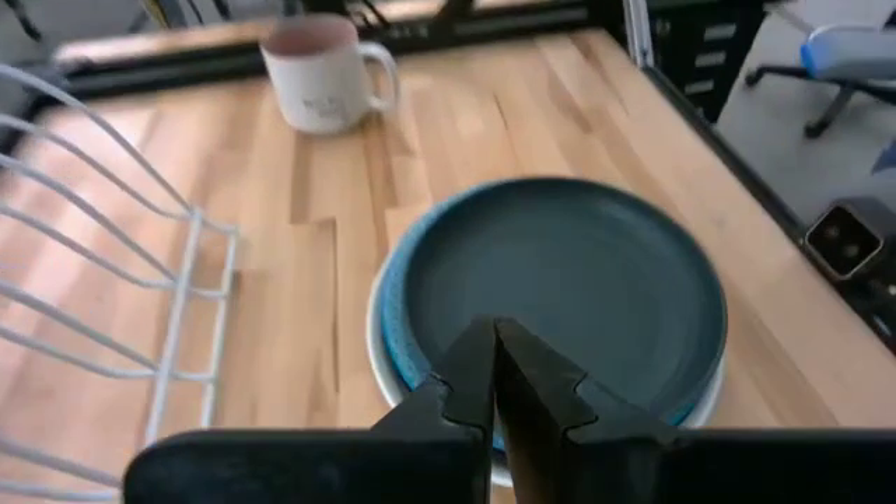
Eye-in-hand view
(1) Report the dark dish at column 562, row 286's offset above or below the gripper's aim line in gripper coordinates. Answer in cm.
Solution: Down 6.9 cm
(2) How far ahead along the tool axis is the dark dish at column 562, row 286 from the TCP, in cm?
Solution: Approximately 18.6 cm
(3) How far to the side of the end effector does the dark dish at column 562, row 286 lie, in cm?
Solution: Right 6.4 cm
